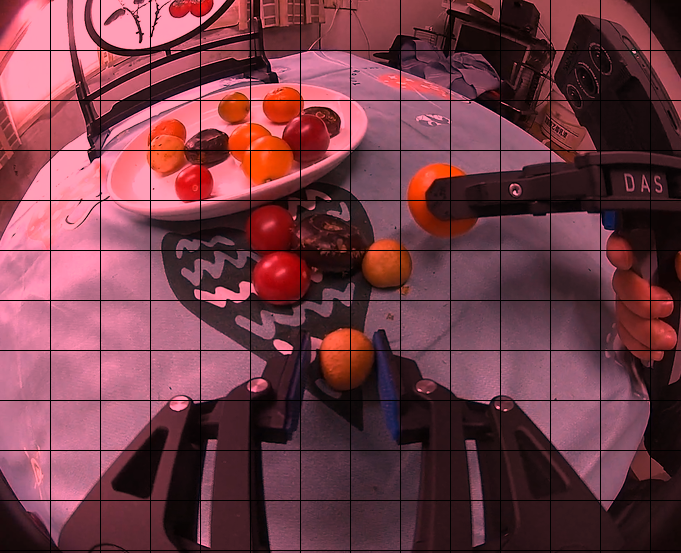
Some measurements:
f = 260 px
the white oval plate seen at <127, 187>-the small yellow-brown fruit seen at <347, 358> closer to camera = small yellow-brown fruit
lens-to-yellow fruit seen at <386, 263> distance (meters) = 0.13
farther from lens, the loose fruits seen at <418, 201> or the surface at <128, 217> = surface at <128, 217>
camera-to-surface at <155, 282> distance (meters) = 0.14
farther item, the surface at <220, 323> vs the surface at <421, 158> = surface at <421, 158>
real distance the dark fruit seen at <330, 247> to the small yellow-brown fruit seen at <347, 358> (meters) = 0.06
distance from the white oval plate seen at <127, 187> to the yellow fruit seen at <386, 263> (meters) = 0.23
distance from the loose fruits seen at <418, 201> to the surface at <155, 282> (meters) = 0.16
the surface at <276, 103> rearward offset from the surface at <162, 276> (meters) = 0.08
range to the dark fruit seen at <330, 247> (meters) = 0.13
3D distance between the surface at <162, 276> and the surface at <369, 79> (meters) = 0.44
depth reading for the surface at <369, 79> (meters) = 0.36
